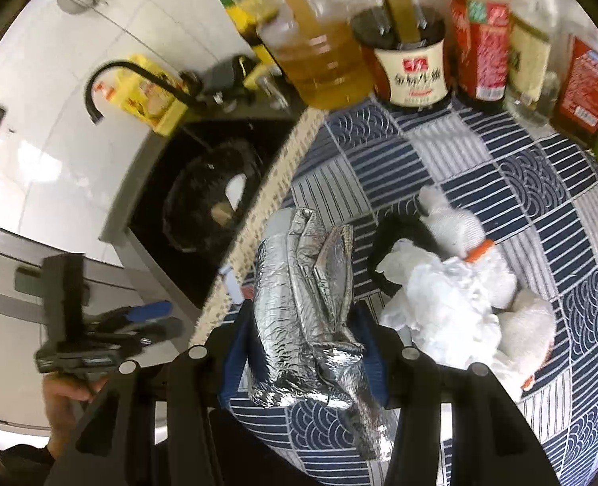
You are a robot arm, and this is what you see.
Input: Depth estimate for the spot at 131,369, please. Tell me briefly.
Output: About 62 mm from the camera.
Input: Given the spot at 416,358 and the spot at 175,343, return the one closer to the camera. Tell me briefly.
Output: The spot at 416,358 is closest.
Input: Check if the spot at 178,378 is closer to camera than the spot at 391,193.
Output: yes
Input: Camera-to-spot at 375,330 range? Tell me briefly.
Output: I'd estimate 89 mm.
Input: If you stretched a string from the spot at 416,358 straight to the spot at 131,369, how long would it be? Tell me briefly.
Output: ~99 mm
